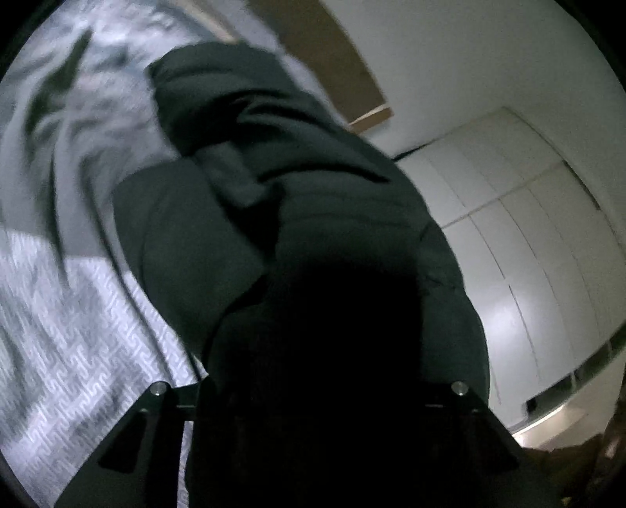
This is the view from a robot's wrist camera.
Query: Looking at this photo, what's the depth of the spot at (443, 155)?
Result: 5.4 feet
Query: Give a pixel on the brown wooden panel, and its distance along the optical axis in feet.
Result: (332, 58), 3.4 feet
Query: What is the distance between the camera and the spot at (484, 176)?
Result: 4.5 feet
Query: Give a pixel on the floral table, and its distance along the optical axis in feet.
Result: not in this picture
